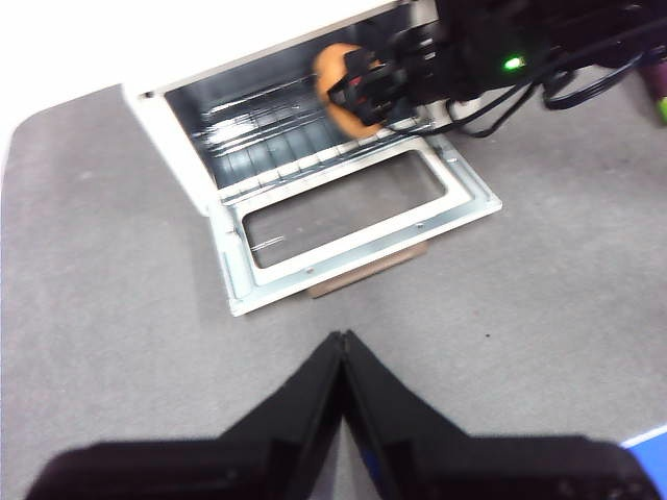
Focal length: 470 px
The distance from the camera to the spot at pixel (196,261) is 56.6 cm.
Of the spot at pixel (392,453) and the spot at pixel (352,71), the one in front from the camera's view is the spot at pixel (392,453).
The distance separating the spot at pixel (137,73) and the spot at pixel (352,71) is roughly 19.6 cm.
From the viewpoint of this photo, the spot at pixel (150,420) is 46.3 cm away.
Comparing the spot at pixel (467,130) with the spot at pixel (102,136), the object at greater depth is the spot at pixel (102,136).
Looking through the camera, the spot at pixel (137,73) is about 42.8 cm away.
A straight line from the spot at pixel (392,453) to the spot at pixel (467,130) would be 58.9 cm long.
